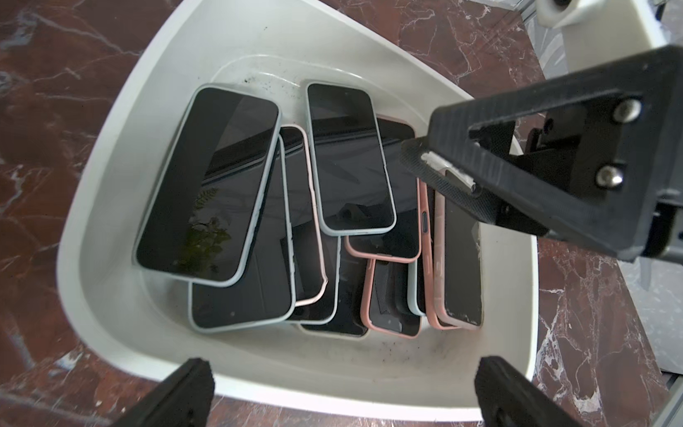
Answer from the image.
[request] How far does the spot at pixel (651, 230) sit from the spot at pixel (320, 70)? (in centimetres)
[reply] Around 28.4 centimetres.
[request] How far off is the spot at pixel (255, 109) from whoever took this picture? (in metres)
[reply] Around 0.236 metres.
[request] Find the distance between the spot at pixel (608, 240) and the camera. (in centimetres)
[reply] Around 9.5 centimetres.
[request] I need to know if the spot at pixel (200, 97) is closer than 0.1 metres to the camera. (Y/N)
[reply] N.
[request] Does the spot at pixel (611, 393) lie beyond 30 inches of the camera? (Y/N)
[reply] N.
